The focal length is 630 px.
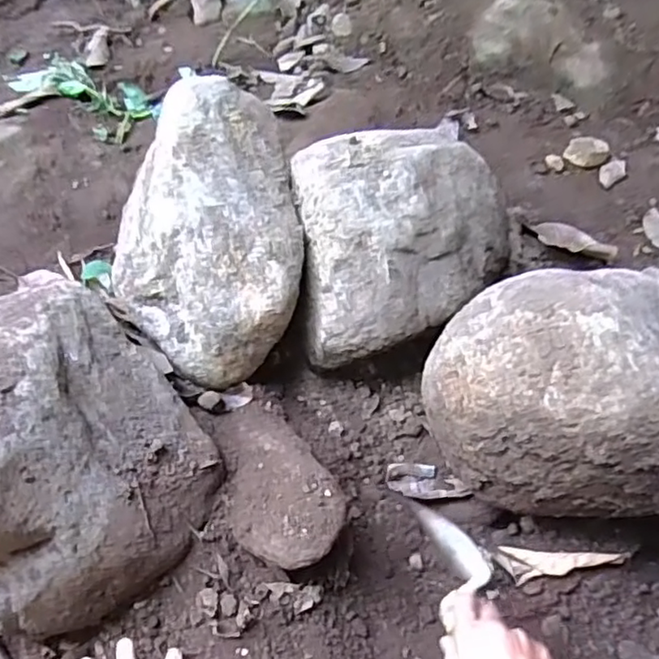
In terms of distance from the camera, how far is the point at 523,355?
0.512 meters

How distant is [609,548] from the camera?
0.635m

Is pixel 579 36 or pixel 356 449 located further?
pixel 579 36

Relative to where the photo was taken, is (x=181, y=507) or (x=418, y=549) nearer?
(x=181, y=507)

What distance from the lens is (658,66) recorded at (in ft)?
2.725

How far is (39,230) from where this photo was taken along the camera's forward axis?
2.673 feet

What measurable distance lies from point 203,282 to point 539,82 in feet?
1.752

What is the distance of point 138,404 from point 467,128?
0.555 meters

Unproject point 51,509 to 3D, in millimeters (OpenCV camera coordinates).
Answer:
(-231, 149, 487)

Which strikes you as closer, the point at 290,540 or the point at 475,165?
the point at 290,540

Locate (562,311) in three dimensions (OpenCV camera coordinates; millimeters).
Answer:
(180, -12, 514)

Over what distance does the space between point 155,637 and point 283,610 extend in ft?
0.443

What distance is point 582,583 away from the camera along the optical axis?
0.625 meters

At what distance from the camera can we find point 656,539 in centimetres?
66.0

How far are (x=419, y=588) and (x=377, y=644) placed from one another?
0.072m

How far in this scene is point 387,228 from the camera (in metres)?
0.612

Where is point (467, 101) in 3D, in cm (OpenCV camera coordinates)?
(17.2, -28.8, 86.6)

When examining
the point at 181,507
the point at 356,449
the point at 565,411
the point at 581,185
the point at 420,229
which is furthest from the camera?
the point at 581,185

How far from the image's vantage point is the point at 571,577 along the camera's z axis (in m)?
0.617

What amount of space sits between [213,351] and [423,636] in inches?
14.19

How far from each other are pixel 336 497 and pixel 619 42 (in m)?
0.665

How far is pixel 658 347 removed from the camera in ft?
1.685

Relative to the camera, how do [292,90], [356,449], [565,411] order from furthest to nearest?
[292,90] → [356,449] → [565,411]
